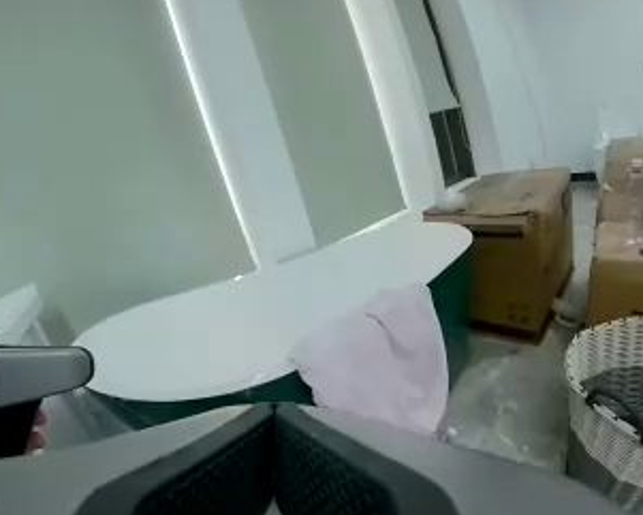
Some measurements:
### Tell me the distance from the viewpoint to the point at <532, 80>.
244.8 centimetres

